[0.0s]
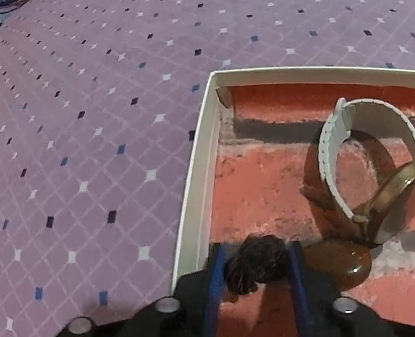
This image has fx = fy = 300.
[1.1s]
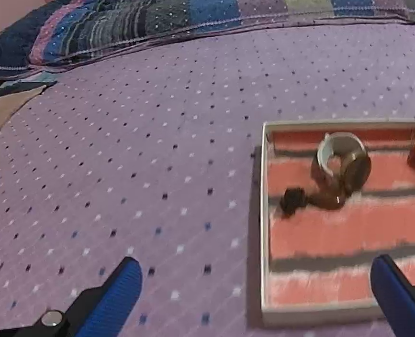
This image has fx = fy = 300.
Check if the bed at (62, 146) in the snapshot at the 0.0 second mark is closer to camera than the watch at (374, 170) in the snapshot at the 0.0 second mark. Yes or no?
No
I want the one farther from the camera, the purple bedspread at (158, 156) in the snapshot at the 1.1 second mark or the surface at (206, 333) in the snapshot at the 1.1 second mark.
The purple bedspread at (158, 156) in the snapshot at the 1.1 second mark
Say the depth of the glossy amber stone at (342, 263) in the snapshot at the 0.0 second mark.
About 4.7 in
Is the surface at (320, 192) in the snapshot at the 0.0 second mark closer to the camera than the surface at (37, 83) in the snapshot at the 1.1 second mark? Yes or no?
Yes
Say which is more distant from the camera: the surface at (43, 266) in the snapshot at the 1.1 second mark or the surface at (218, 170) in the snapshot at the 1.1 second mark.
The surface at (218, 170) in the snapshot at the 1.1 second mark
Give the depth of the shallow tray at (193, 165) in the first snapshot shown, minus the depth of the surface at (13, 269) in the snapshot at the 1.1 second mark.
-5.9 in
